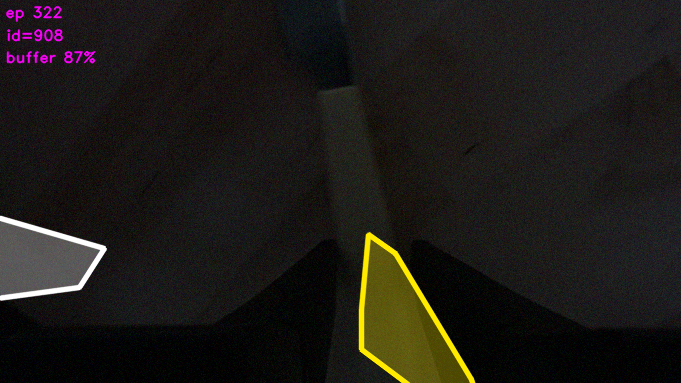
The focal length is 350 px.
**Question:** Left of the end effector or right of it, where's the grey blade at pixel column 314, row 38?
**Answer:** With respect to the fingers, the grey blade at pixel column 314, row 38 is located on the left.

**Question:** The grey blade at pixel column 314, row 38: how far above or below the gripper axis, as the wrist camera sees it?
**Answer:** The gripper's vertical error to the grey blade at pixel column 314, row 38, expressed in its own frame, is 63 mm up.

